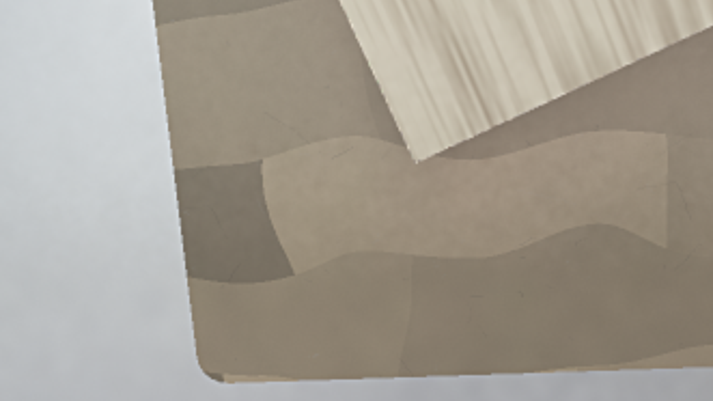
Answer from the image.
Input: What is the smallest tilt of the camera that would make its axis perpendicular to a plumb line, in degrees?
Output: 78°
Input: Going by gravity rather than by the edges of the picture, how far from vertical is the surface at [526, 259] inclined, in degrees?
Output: 90°
